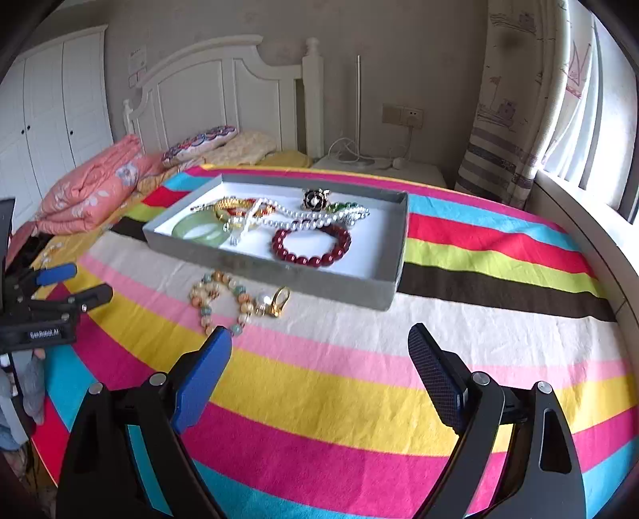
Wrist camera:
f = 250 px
Operator: Need to know how much deeper point column 221, row 106 is than the gold earring @ column 277, row 301. Round it.
Robot: Close to 81 cm.
Operator: Where along the depth axis is point column 353, row 253, counting from the camera? Round it.
Robot: Approximately 24 cm.
Operator: Which is the far one, point column 138, row 135 or point column 482, row 357?
Robot: I'd go with point column 138, row 135.
